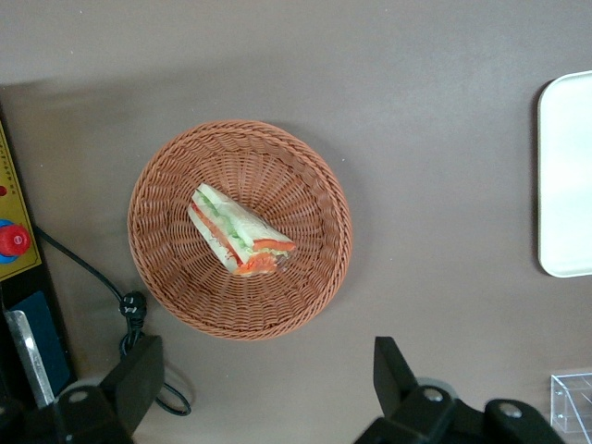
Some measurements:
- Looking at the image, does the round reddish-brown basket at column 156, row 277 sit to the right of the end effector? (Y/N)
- N.
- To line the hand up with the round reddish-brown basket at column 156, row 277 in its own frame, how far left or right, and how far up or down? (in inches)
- 7.1 inches to the left, then 2.9 inches down.
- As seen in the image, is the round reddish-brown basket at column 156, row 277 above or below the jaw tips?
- Above.
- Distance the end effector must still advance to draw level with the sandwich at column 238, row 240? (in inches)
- 9.5 inches.
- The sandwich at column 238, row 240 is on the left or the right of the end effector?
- Left.
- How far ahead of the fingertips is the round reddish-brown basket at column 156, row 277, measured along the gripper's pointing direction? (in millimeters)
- 324 millimeters.
